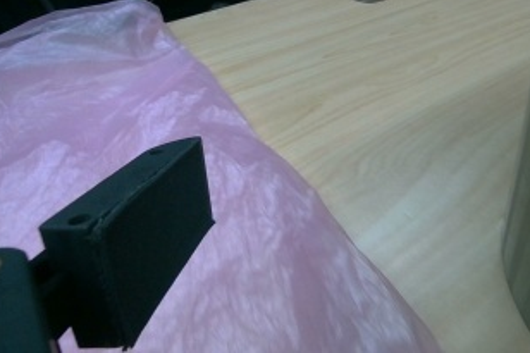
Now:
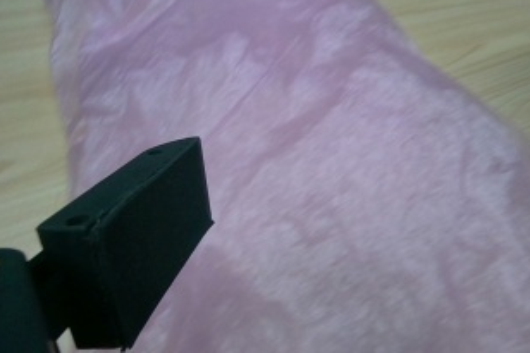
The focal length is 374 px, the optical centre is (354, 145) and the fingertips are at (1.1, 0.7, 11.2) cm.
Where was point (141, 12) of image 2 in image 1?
out of view
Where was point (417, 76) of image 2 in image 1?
[227, 154]
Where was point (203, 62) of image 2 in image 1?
[10, 179]
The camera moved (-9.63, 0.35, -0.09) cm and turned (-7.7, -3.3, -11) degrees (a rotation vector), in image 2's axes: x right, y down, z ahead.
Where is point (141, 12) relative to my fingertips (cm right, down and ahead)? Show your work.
In image 1: out of view, so can't triangulate
Depth by eye ≈ 26.0 cm
Right of the camera = (x - centre x) × depth / focal length = (141 - 354) × 26.0 / 374 = -14.8 cm
Down from the camera = (y - centre y) × depth / focal length = (12 - 145) × 26.0 / 374 = -9.2 cm
Offset = (right, down, depth) - fingertips = (-14.8, -9.2, 26.0) - (1.1, 0.7, 11.2) = (-15.9, -9.9, 14.8) cm
Would closing now pinch that exact spot? no
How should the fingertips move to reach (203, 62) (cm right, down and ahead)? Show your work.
In image 1: (10, 179)
Lens distortion: small
Without the rotation = (10, 179) rotated by (7.7, 3.3, 11) degrees = (50, 67)
Parallax in x = 50 - 203 = -153 px
Pixels from centre = 50 - 354 = -304 px
Depth = (focal length × move right - pixels from centre × move ahead) / parallax = (374 × (-9.63) - (-304) × (-0.09)) / (-153) = (-3601.62 - 27.36) / (-153) = -3628.98 / (-153) = 23.7 cm
Right of the camera = (x - centre x) × depth / focal length = (203 - 354) × 23.7 / 374 = -9.6 cm
Down from the camera = (y - centre y) × depth / focal length = (62 - 145) × 23.7 / 374 = -5.3 cm
Offset = (right, down, depth) - fingertips = (-9.6, -5.3, 23.7) - (1.1, 0.7, 11.2) = (-10.7, -6.0, 12.5) cm
Would closing now pinch that exact spot? no
